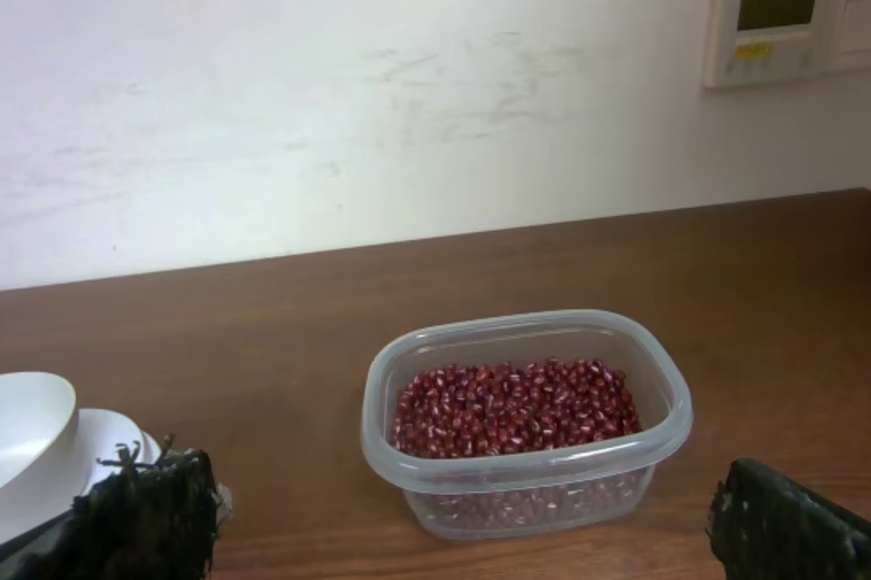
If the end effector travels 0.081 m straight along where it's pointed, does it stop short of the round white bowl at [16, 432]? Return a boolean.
True
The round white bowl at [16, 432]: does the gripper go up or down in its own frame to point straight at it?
In the end effector's frame, the vertical direction toward the round white bowl at [16, 432] is down.
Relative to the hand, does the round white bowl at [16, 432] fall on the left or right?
With the gripper as reference, the round white bowl at [16, 432] sits to the left.
